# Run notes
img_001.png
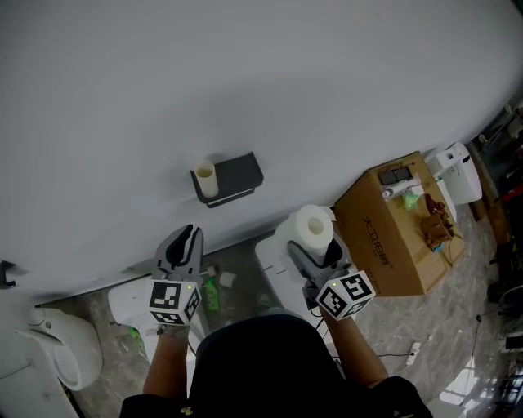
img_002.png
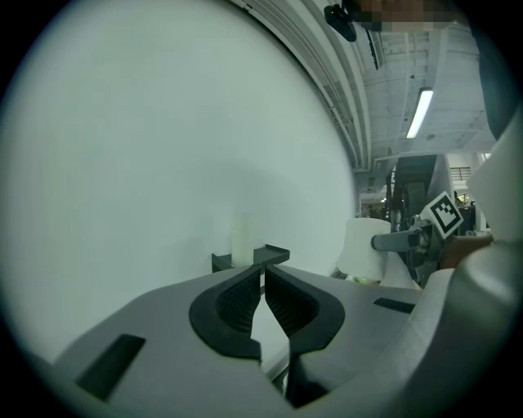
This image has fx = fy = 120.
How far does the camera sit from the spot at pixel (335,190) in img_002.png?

43.7 inches

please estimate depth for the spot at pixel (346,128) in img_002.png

67.1 inches

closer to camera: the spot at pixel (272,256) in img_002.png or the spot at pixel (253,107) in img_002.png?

the spot at pixel (272,256) in img_002.png

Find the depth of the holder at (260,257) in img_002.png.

10.7 inches

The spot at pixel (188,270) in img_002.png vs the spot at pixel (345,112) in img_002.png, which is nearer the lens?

the spot at pixel (188,270) in img_002.png

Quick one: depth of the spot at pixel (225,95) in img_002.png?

10.8 inches

